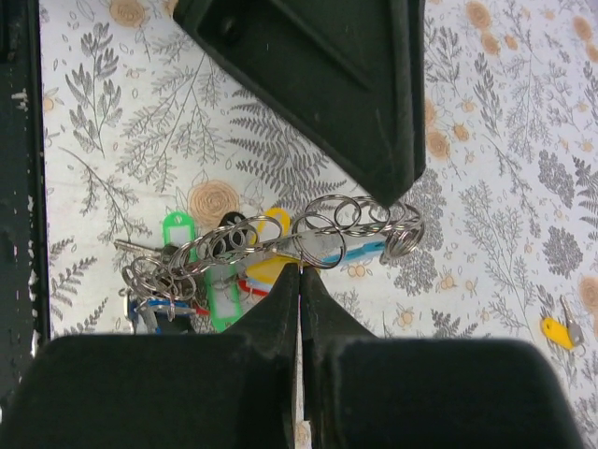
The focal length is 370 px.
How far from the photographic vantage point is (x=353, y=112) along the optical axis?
107mm

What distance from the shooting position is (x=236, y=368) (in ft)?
0.109

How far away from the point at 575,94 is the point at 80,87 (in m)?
0.570

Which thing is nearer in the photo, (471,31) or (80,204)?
(80,204)

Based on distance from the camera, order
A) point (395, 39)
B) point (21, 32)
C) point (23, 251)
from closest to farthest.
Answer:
point (395, 39) → point (23, 251) → point (21, 32)

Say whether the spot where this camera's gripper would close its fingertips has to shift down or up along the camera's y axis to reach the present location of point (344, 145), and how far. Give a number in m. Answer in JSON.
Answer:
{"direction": "up", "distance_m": 0.044}

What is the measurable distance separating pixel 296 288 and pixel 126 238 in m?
0.189

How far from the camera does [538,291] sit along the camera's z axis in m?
0.381

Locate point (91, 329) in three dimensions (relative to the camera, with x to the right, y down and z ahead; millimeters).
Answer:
(-139, 67, 239)

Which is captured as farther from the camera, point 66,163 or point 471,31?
point 471,31

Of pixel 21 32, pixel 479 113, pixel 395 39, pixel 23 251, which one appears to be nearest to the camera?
pixel 395 39

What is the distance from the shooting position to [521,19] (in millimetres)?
473

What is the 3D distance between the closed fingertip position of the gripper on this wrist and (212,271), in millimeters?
143

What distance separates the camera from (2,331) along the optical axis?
8.76 inches

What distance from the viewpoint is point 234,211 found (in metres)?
0.288

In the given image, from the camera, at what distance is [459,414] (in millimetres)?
30

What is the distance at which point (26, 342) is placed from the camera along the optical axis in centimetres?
22.6

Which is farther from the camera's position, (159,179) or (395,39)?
(159,179)

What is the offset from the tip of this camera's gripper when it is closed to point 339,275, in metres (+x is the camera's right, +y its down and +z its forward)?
(0.032, 0.021, 0.159)

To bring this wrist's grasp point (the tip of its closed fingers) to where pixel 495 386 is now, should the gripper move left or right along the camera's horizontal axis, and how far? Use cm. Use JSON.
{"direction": "right", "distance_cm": 1.7}

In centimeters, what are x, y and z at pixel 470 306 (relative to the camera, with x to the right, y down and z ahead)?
(16.0, 7.4, 34.7)

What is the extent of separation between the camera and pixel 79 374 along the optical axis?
0.105ft

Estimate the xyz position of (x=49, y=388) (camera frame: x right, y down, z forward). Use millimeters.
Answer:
(-22, 14, 31)

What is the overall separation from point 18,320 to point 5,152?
0.368 feet

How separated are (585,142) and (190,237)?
499mm

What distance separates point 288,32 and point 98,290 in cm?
21.8
